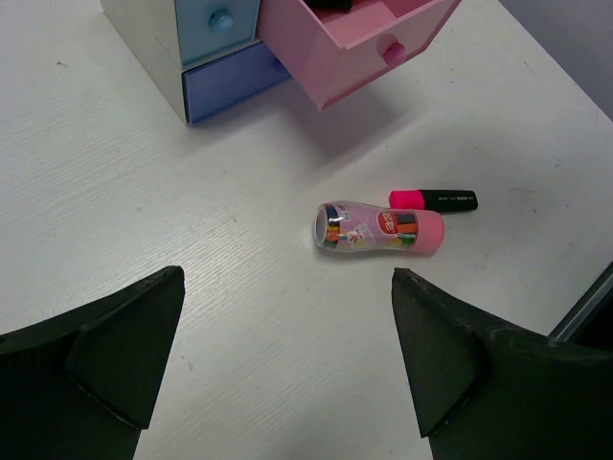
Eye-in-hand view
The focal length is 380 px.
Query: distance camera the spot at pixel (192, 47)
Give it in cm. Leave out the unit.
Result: 30.0
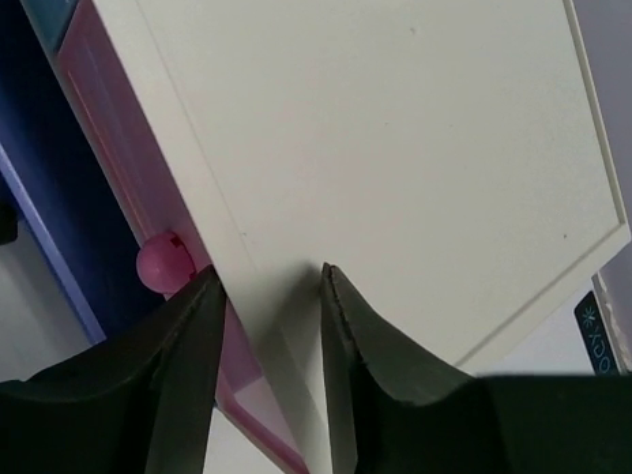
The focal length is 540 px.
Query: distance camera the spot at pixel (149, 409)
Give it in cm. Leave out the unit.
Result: 7.1
